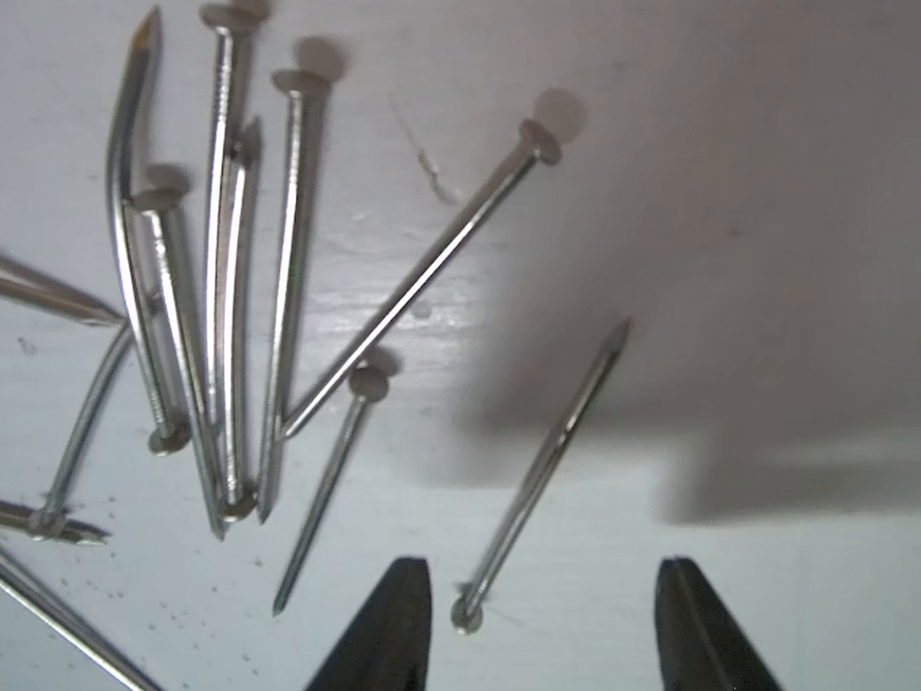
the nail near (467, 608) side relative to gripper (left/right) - left
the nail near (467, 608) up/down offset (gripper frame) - 0.03 m down
